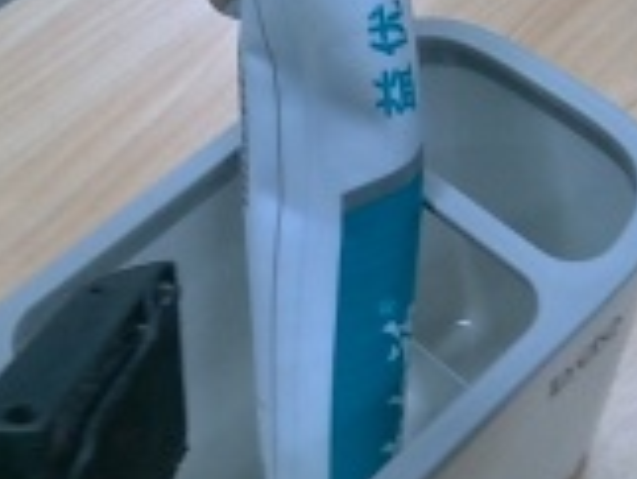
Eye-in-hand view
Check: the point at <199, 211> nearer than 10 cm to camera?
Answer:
No
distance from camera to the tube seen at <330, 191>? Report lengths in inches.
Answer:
5.9 in or so.
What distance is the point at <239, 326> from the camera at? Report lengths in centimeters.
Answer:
Around 19.9 cm.
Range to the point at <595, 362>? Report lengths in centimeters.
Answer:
It's 16.0 cm away.
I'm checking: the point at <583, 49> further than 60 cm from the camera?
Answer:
No
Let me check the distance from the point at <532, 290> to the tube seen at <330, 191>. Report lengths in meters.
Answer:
Around 0.038 m.
